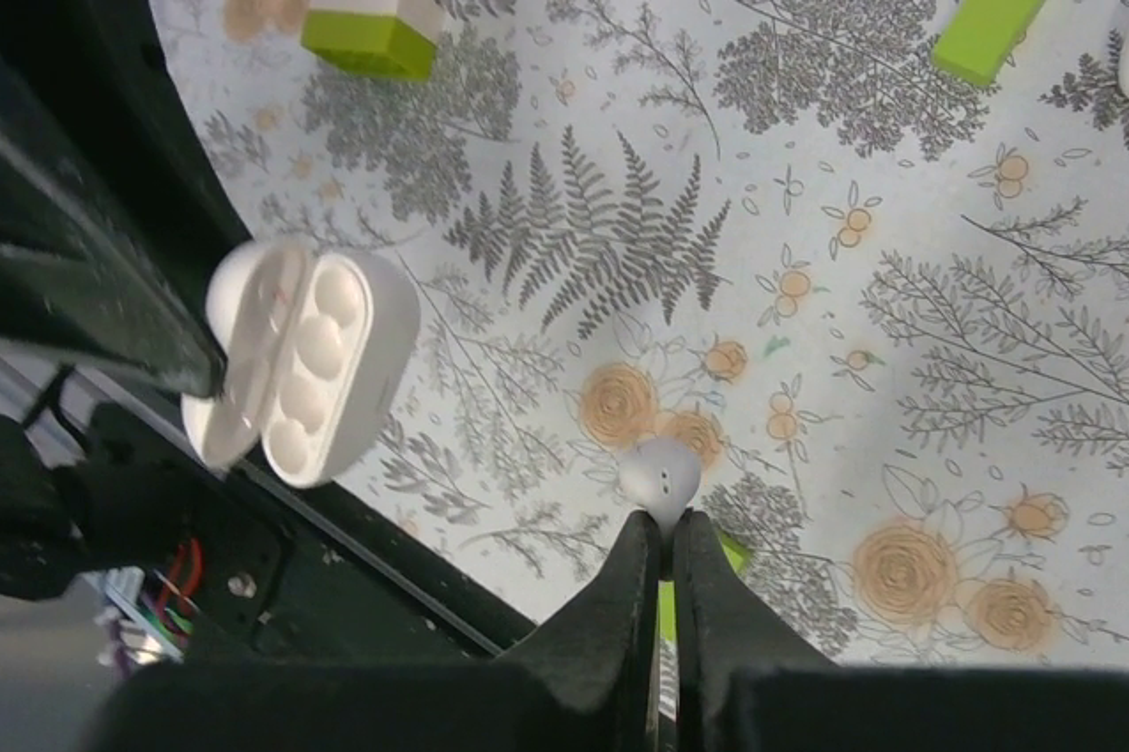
> I need the width of the charging case at (314, 317). Answer in centimetres. Round it.
4 cm.
> Let me know the depth of the block at (376, 36). Answer in centimetres. Round it.
39 cm.
> Which is farther away in this picture, the earbud at (657, 464) or the charging case at (314, 317)?
The charging case.
